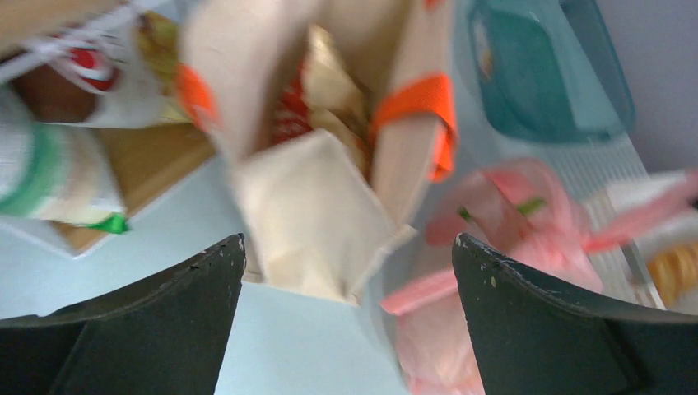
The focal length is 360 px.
Pixel (151, 41) sits 15 inches from the camera.
From the lens, pixel (620, 80) is about 28 inches away.
Measured from the camera, the closer of pixel (59, 29) and pixel (80, 224) is pixel (59, 29).
Judging by eye, pixel (128, 119) is 14 inches from the camera.
Seen from the camera, of pixel (19, 211) and pixel (168, 236) the further one is pixel (168, 236).
